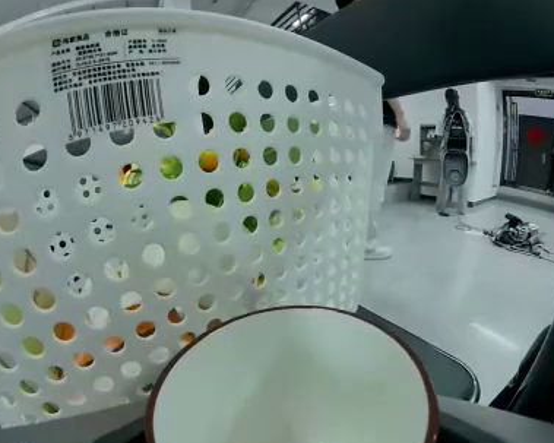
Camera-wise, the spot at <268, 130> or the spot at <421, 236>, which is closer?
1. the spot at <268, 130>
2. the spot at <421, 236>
1.
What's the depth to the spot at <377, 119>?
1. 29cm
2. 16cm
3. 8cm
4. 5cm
2.
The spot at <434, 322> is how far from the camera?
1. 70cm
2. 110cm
1.
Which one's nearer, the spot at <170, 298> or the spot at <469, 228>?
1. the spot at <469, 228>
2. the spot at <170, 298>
2.
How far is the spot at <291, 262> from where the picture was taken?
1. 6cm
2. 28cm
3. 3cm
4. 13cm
4.
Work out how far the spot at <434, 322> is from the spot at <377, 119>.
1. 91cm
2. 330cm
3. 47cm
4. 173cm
1.
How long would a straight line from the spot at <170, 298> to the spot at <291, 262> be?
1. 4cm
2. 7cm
2.
